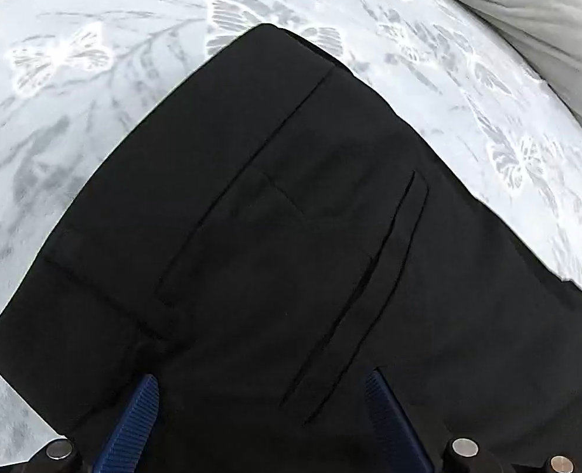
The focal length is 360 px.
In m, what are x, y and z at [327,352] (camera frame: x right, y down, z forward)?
(0.016, 0.047, 0.143)

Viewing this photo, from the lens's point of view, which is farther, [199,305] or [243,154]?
[243,154]

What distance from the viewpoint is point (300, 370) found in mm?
135

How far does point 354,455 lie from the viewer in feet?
0.42

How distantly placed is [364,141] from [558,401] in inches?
9.04

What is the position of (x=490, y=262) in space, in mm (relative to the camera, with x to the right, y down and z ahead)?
(130, 13, 211)

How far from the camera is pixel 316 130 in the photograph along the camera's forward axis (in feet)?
0.58

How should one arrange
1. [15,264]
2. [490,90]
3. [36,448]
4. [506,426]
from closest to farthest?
1. [36,448]
2. [15,264]
3. [506,426]
4. [490,90]

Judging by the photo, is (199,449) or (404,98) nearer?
(199,449)

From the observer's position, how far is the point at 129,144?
13.9 centimetres

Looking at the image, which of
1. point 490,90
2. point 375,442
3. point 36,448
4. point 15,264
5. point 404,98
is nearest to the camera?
point 36,448

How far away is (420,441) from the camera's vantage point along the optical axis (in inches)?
2.95

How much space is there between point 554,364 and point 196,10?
1.198 feet

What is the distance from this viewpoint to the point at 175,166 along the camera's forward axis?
0.14 metres

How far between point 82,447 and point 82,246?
0.07 meters

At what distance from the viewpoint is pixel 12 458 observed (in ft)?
0.27

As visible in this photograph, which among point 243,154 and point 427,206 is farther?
point 427,206

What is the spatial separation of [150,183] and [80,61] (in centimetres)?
10.7

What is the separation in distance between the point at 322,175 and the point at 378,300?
64 millimetres

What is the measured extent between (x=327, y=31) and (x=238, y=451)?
0.30 metres

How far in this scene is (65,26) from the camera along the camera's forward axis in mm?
175

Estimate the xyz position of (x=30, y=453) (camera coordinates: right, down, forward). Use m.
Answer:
(-0.092, 0.074, 0.086)

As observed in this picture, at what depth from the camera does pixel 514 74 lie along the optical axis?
499mm
